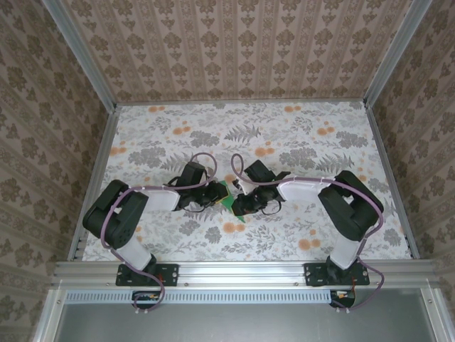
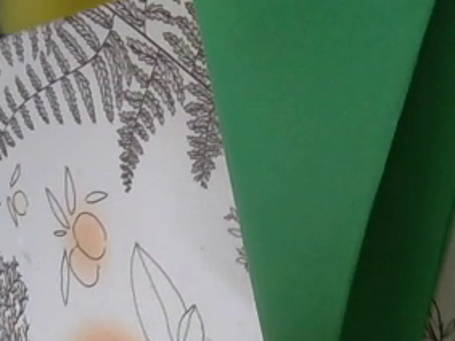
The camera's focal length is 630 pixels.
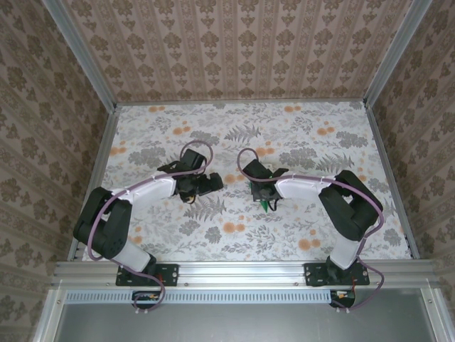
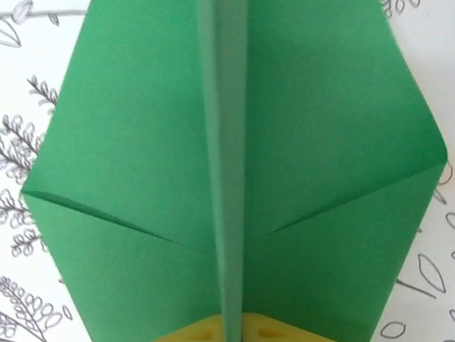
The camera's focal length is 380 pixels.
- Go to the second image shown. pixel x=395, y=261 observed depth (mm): 93
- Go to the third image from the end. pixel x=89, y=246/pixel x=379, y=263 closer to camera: pixel x=379, y=263
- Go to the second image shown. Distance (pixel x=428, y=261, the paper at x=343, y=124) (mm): 23
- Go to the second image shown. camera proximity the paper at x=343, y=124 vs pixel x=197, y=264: paper at x=343, y=124
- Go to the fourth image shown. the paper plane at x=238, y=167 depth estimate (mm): 92
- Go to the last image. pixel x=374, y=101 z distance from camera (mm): 92
